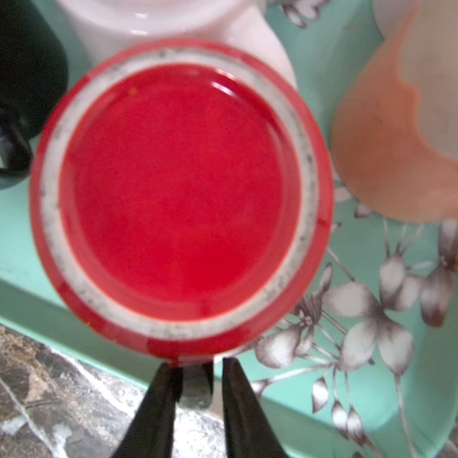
Q: Because of the red mug, which side of the frame is the risky lane, left or right?
1. left
2. right
A: 1.
Q: Tapping the red mug on its left edge sends it which way, away from the centre or toward the centre of the image?
1. toward the centre
2. away from the centre
A: 1.
